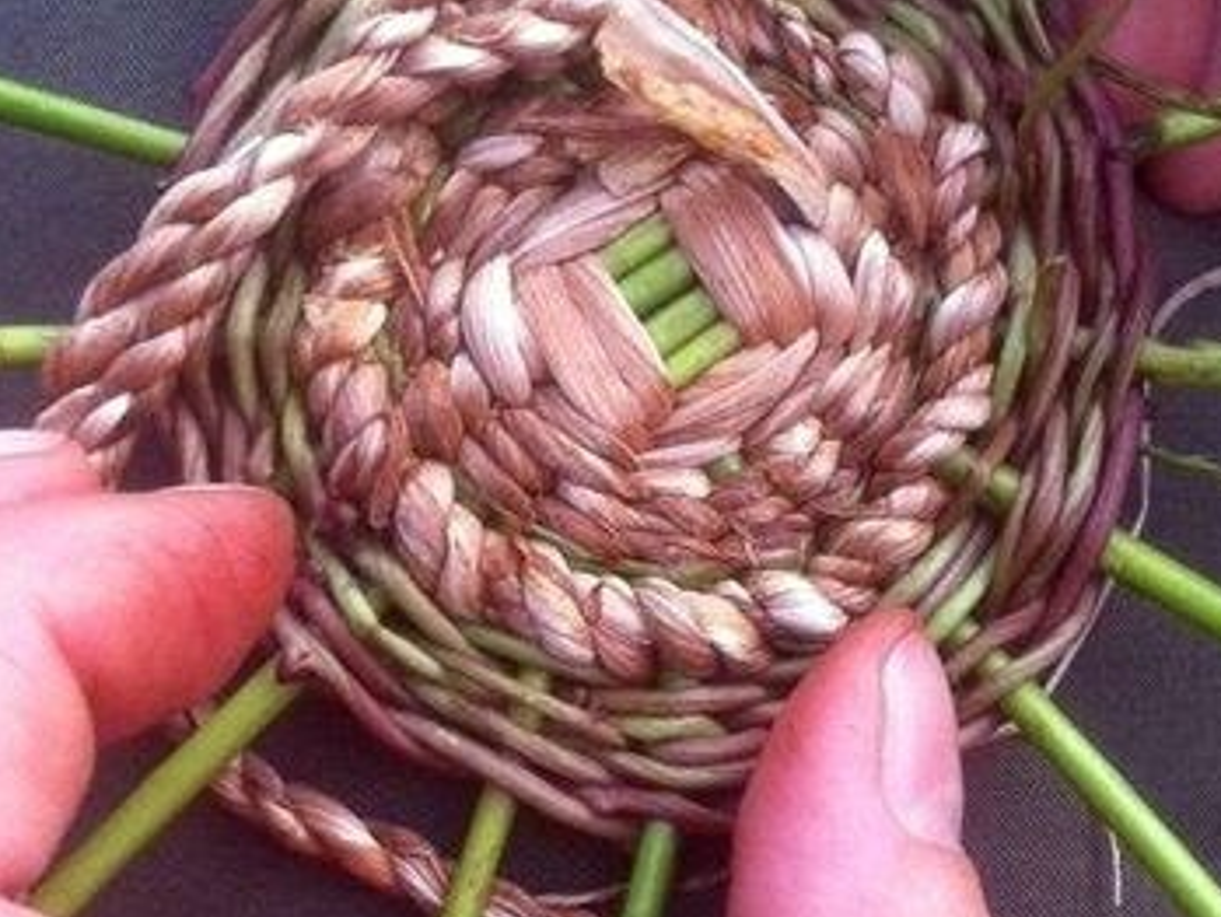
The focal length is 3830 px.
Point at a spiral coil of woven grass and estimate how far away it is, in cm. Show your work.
Location: (544, 386)
Edge pixels: (103, 271), (1131, 365)
Size in pixels = √((1131 - 103)² + (365 - 271)²) = 1032 px
Actual size ≈ 7.7 cm
Depth = focal length · actual size / size in pixels = 3830 · 7.7 / 1032 = 28.6 cm
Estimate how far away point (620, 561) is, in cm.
28.8
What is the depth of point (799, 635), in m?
0.287
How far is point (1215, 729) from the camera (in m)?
0.313
